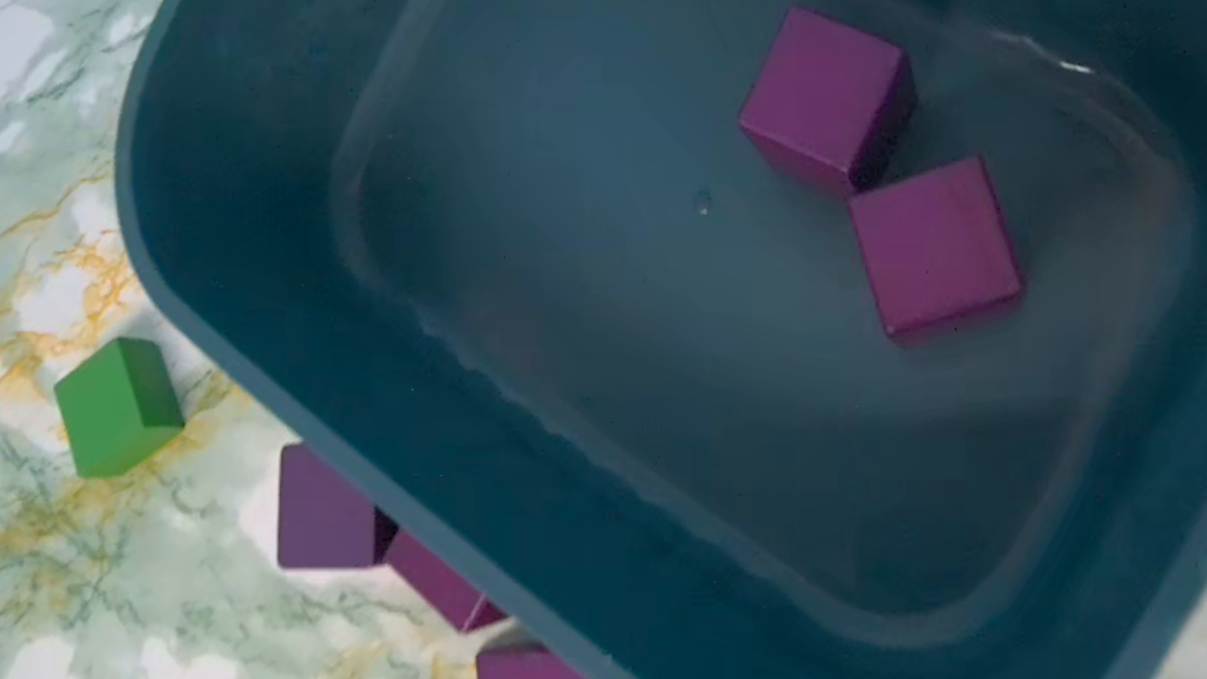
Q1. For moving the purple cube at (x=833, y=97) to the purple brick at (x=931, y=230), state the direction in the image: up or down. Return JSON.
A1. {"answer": "down"}

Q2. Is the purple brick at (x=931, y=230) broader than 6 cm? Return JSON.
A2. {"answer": false}

